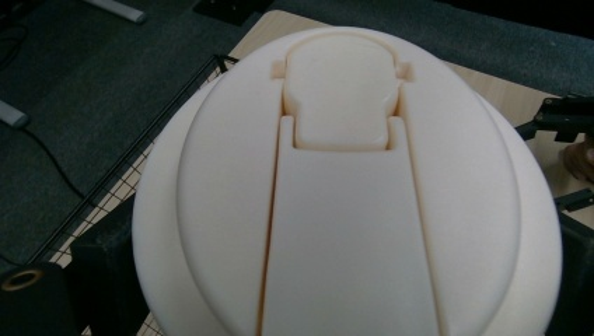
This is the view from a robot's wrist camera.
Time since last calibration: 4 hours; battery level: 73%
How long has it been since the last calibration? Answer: It has been 4 hours since the last calibration.
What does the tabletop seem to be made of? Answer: The tabletop seems to be made of pale wood or a wood-look board.
Less than 0.1m from the camera: is that where the lid at (343, 188) is? (Y/N) Answer: Y
How far does the surface at (65, 84) lie from the point of view of this shot (metres)? Answer: Close to 1.429m.
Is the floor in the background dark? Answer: Yes, the floor in the background is dark.
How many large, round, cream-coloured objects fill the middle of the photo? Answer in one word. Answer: One
